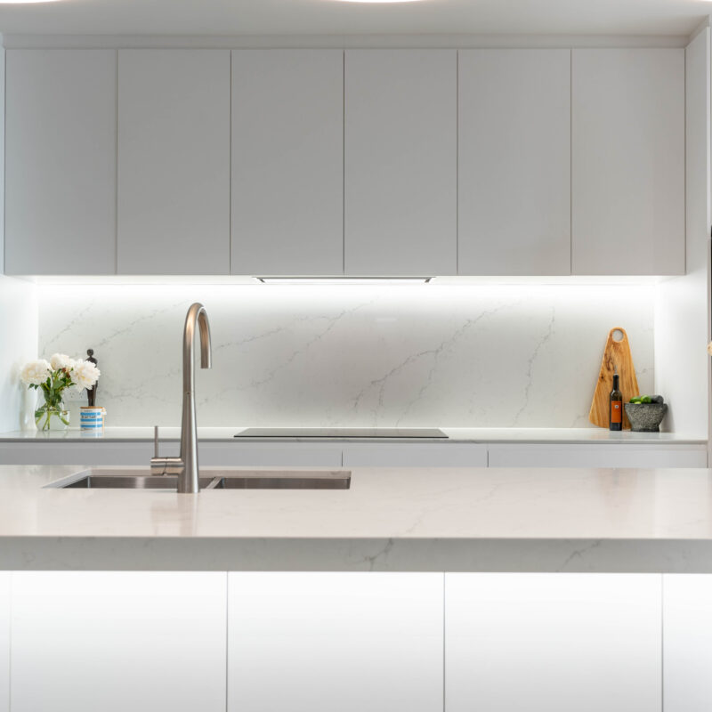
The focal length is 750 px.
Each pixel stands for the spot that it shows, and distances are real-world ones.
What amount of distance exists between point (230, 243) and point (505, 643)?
2.28 metres

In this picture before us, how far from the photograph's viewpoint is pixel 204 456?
306cm

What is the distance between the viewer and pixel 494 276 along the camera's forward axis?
326 centimetres

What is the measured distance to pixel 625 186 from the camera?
3225 millimetres

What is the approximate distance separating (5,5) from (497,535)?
2960 mm

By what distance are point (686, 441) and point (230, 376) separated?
208cm

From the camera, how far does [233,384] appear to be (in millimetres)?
3713

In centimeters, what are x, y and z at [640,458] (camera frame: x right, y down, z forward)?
(114, 41, 302)

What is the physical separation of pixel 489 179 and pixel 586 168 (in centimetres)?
42

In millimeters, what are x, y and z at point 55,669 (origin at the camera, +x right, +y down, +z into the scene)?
(-550, 574, 1379)

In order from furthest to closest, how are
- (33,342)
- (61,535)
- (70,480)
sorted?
(33,342), (70,480), (61,535)

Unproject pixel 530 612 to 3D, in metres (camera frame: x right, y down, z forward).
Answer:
(0.32, 0.47, 1.37)

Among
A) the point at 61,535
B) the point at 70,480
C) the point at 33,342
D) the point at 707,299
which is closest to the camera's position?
the point at 61,535

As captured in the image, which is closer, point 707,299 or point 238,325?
point 707,299

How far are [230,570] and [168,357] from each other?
2649 mm

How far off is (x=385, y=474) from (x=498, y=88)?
206 centimetres

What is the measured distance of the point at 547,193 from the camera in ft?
10.6

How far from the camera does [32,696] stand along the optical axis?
54.5 inches

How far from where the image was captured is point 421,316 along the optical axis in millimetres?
3703

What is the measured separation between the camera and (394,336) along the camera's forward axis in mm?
3709

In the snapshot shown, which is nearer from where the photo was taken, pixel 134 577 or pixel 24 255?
pixel 134 577

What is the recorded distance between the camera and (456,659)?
138 cm

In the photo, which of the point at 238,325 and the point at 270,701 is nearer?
the point at 270,701
